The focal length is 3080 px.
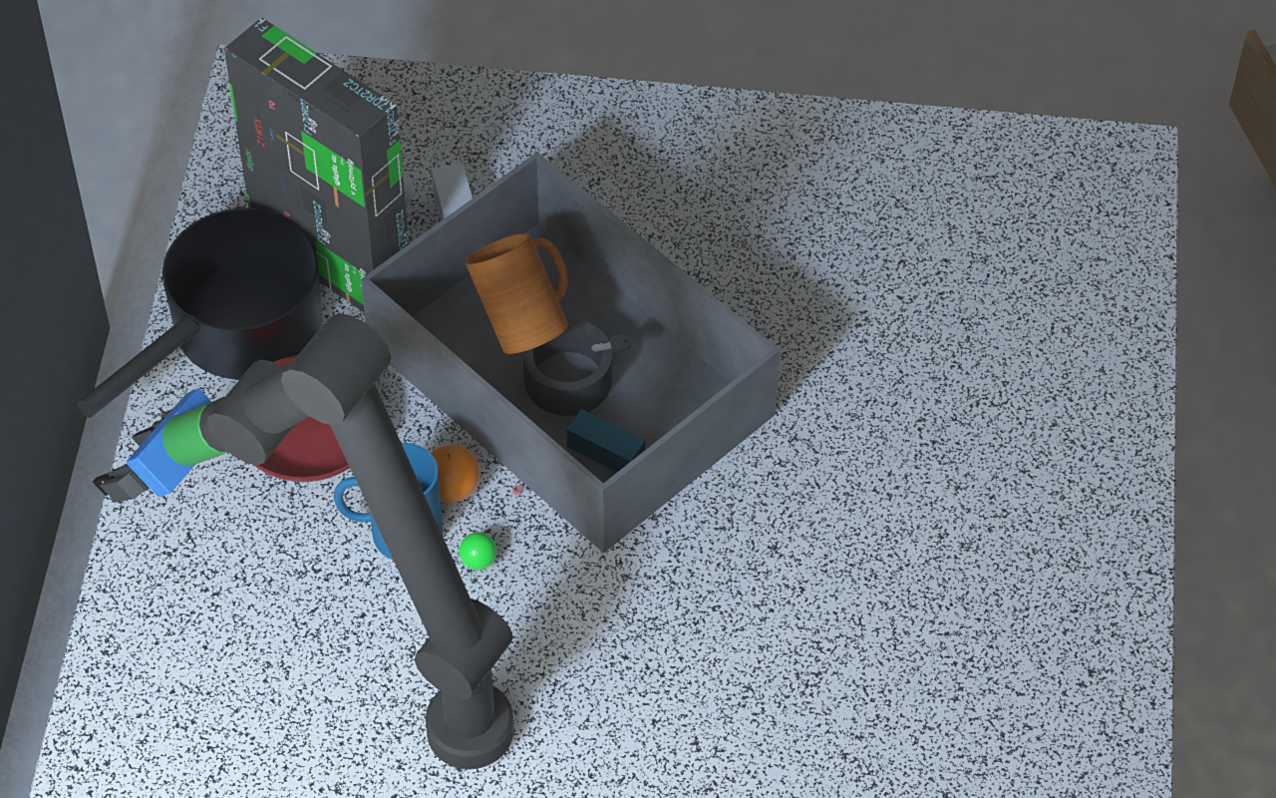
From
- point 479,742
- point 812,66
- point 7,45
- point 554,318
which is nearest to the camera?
point 479,742

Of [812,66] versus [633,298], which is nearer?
[633,298]

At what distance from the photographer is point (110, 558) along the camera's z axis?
3265 mm

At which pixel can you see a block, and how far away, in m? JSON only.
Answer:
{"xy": [603, 441], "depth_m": 3.311}

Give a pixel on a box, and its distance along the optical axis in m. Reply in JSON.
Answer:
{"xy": [319, 154], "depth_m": 3.272}

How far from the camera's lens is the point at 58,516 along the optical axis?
4014 millimetres

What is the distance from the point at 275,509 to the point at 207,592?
0.123 meters

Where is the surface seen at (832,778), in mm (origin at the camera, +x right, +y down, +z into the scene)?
(197, 384, 3117)

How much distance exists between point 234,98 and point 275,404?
2.011ft

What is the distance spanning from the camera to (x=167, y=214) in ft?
14.184

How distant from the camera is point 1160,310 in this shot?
3.464m

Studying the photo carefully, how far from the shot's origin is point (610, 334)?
3.436 metres

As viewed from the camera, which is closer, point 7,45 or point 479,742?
point 479,742

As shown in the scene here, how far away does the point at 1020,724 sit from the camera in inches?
124.19

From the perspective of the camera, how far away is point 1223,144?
4410 millimetres

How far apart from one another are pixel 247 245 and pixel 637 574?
60.3 cm

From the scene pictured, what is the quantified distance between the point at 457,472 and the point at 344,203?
315 mm

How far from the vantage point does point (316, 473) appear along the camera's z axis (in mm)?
3318

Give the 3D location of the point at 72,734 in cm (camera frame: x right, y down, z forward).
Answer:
(-57.6, 34.2, 314.1)
